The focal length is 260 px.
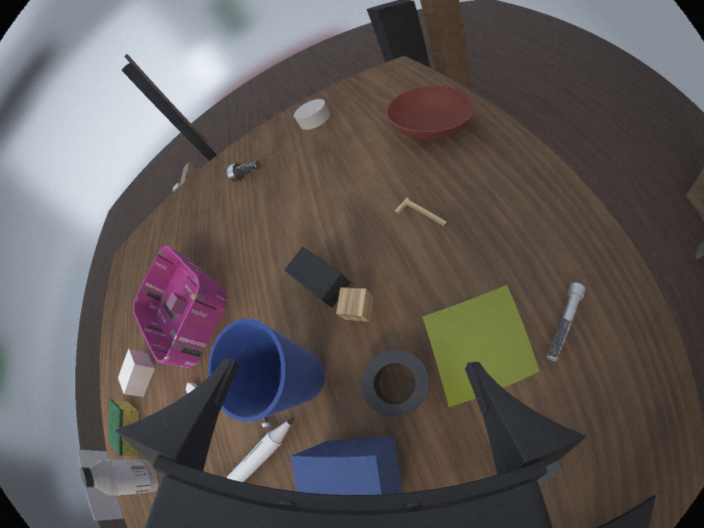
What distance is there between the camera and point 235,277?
0.993ft

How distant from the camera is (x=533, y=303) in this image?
179 mm

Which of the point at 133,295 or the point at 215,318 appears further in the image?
the point at 133,295

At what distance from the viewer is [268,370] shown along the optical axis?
0.709ft

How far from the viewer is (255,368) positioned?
8.01 inches

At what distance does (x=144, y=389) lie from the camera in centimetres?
28.2

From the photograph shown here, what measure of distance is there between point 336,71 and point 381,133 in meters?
2.605

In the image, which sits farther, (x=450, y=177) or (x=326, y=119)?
(x=326, y=119)

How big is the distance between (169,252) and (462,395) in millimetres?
419

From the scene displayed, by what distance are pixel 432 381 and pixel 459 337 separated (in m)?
0.041

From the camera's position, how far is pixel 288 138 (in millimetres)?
397

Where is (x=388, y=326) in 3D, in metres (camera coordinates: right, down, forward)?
(0.031, 0.053, 0.216)

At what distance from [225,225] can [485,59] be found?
2542 millimetres

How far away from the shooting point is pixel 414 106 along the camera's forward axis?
310 mm

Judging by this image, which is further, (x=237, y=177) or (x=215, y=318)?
(x=237, y=177)

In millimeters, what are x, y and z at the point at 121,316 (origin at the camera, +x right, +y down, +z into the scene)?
(-493, 112, 391)

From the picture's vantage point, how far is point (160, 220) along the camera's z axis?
0.467m

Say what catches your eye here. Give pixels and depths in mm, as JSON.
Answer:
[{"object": "cup", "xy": [265, 371], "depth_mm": 213}, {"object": "hex key", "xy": [420, 210], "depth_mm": 247}, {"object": "tile", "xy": [482, 340], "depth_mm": 182}, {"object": "block", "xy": [355, 304], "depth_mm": 210}, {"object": "bolt", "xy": [566, 319], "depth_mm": 153}]
